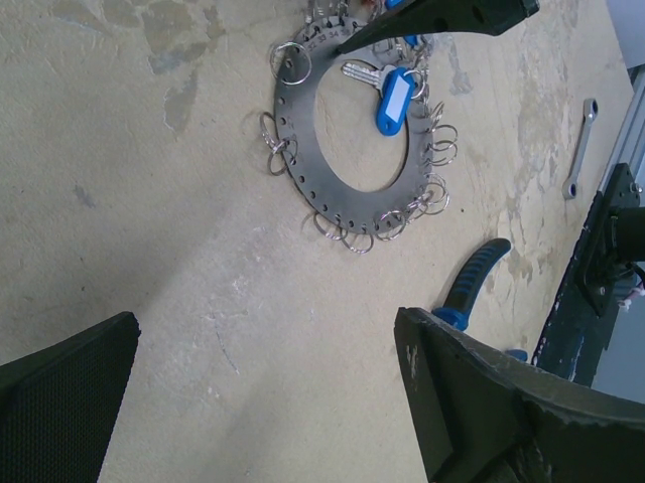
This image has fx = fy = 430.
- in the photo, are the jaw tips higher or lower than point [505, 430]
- higher
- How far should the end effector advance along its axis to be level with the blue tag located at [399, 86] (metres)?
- approx. 0.198 meters
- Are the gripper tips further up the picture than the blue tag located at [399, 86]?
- no
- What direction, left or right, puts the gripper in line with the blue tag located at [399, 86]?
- right
